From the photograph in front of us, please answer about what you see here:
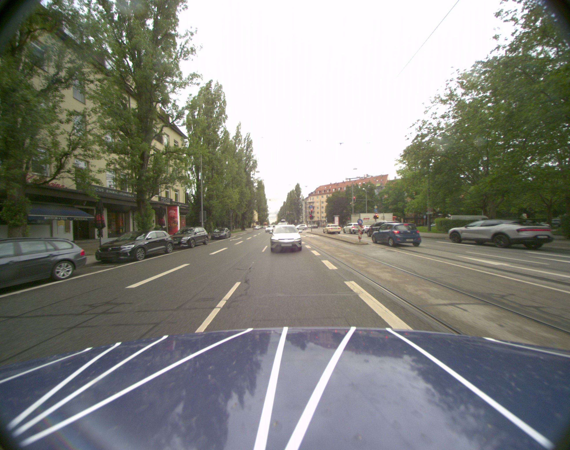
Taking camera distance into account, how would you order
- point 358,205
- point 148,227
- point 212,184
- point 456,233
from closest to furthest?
point 456,233, point 148,227, point 212,184, point 358,205

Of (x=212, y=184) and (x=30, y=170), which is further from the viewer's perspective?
(x=212, y=184)

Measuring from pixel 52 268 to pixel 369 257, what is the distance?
37.6 feet

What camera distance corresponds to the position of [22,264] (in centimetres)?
557

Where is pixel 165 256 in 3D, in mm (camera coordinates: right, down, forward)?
(-7212, 1776, 11926)

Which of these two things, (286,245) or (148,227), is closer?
(286,245)

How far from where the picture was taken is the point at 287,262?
28.2ft

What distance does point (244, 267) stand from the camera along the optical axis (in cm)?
791

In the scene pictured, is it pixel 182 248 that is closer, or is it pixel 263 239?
pixel 182 248

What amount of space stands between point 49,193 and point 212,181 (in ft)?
58.9

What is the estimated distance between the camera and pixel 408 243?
11454mm

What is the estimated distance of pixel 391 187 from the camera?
61.5 metres

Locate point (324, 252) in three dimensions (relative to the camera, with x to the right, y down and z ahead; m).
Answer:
(2.13, 1.40, 11.01)

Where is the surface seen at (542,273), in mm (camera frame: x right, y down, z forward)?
(7663, 1370, 5977)

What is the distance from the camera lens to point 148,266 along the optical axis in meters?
9.07

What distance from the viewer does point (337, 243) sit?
610 inches

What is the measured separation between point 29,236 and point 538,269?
20927 mm

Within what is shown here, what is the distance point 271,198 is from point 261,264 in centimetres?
5341

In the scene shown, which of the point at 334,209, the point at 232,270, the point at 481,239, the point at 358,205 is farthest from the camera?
the point at 334,209

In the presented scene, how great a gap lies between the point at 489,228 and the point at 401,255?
7.64m

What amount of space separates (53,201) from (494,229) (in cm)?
3159

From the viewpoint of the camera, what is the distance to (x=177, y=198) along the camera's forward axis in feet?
114

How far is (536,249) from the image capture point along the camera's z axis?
36.3 feet
